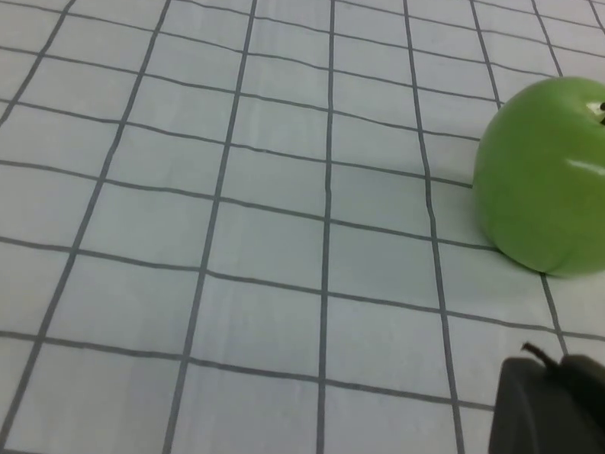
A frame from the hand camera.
Please report the distance between the lens and the spot at x=75, y=317. (Unit: mm) Digits only.
=> 238
500 mm — is the spot at x=389, y=401 closer than that to the camera?
=> Yes
Please report the distance between the lens and the spot at x=308, y=82. (Unit: mm) Digits only.
=> 369
Estimate the extra distance from the camera to the spot at x=477, y=30 compared with the green apple located at x=580, y=173. (Unit: mm) Digits only.
=> 189
So how far away from us is the spot at x=374, y=228 in this picture in mm? Digits only.
=> 301
Quick one: the spot at x=281, y=1 or the spot at x=156, y=430, which is farther out from the camera?
=> spot at x=281, y=1
